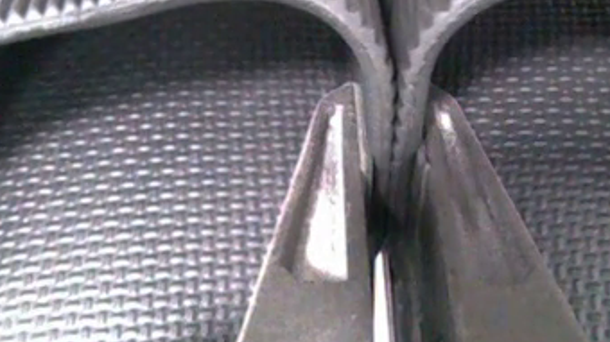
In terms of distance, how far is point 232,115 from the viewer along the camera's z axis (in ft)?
0.47

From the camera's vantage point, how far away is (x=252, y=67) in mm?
143

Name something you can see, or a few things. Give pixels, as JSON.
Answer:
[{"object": "black slippers", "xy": [131, 172]}]

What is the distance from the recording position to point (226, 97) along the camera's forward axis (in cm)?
14.4

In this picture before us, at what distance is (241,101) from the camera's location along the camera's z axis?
14.3cm

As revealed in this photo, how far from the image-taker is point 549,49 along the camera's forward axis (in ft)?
0.46

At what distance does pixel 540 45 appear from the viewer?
14.1 cm
